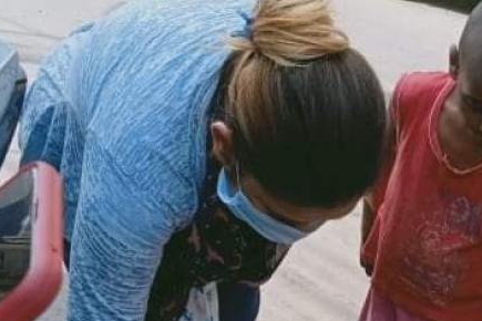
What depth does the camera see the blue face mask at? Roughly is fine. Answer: around 8 ft
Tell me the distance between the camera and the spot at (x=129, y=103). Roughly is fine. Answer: around 8 ft
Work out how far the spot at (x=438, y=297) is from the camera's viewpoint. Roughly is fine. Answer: around 10 ft
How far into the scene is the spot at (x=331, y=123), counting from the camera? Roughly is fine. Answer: around 8 ft
